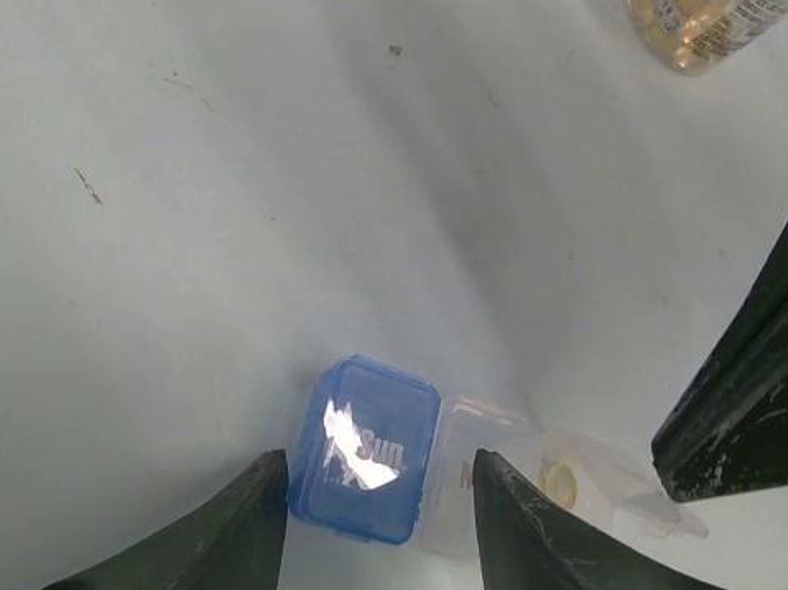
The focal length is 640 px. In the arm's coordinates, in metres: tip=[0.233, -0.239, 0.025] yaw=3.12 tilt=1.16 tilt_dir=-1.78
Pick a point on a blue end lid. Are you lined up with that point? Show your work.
Blue end lid: pixel (361, 456)
Spot straight below the gripper: (379, 446)
Error right in the picture ≈ -0.008 m
Error up in the picture ≈ -0.004 m
Picture right, in the arm's axes = (cos(yaw), sin(yaw)) = (cos(3.12), sin(3.12)) = (-1.000, 0.022)
Picture up, in the arm's axes = (-sin(yaw), cos(yaw)) = (-0.022, -1.000)
Move = error right × picture right + error up × picture up = -0.008 × (-1.000, 0.022) + (-0.004) × (-0.022, -1.000) = (0.008, 0.004) m
Goal = tip + move = (0.233, -0.239) + (0.008, 0.004) = (0.241, -0.235) m
Length of the move = √(0.008² + 0.004²) = 0.009 m
Lined up (within 0.02 m)? 0.009 < 0.02, so yes
